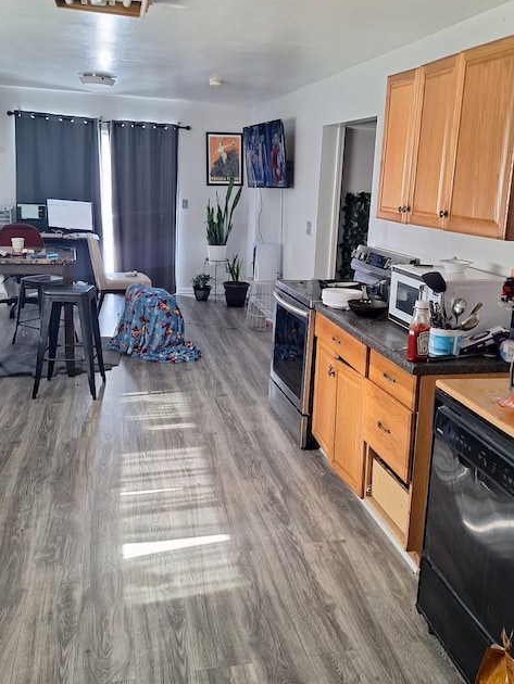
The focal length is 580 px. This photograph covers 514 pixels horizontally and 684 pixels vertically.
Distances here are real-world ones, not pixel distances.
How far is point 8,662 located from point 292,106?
518cm

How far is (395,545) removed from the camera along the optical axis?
2547mm

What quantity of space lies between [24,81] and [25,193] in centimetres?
129

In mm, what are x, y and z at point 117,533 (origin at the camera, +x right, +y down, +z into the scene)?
(-594, 816, 2593)

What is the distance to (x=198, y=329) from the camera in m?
5.97

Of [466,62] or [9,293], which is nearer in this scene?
[466,62]

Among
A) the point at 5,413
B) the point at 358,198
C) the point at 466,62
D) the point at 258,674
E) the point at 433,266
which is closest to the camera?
the point at 258,674

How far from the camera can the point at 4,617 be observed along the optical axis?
2.12m

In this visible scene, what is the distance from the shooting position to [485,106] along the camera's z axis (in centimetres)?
227

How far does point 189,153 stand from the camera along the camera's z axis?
7.30 meters

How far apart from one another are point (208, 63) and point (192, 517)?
3.46m

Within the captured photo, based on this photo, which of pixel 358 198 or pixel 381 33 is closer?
pixel 381 33

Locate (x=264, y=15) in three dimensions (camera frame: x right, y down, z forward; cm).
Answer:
(4, -175, 299)

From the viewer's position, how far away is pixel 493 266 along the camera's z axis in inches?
107

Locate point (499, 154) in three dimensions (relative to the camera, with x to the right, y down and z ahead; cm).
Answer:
(95, -74, 219)

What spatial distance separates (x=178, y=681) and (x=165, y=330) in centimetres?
340

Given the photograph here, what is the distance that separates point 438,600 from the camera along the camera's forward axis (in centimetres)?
199

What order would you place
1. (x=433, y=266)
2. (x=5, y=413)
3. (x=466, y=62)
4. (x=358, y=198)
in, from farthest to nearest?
(x=358, y=198)
(x=5, y=413)
(x=433, y=266)
(x=466, y=62)

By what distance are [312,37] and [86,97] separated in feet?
14.4

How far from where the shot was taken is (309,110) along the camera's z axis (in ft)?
17.1

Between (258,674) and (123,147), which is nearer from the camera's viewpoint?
(258,674)

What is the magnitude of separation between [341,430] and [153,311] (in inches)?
102

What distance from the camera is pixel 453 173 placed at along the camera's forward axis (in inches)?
98.9
